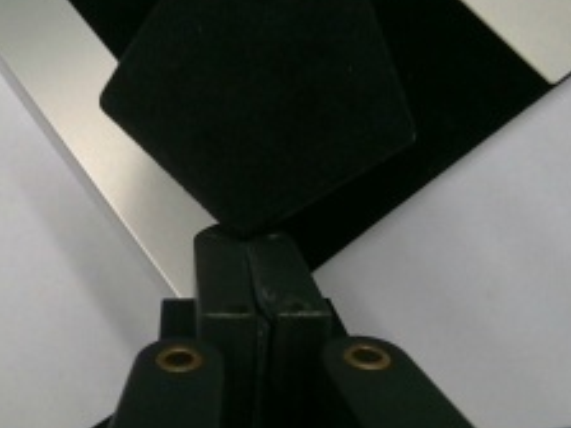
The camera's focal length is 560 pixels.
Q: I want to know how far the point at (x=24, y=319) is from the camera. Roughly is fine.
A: 6 in
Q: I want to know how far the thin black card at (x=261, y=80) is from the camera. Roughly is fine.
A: 4 in
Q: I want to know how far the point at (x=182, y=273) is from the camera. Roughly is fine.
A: 6 in
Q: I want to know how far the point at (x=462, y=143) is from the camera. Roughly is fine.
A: 7 in
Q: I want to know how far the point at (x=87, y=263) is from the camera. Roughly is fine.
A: 6 in
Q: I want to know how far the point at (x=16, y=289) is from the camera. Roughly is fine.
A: 6 in
